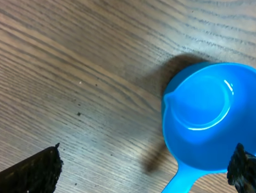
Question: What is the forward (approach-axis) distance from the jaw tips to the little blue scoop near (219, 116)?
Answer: 7.9 cm in the pointing direction.

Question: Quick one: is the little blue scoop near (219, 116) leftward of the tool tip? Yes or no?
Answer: no

